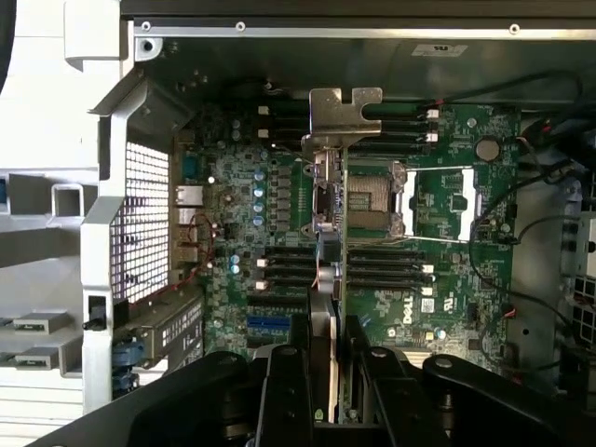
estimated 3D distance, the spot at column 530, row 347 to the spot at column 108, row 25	422 mm
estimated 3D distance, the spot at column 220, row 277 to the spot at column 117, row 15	226 mm
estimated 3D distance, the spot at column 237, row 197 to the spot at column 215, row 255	59 mm
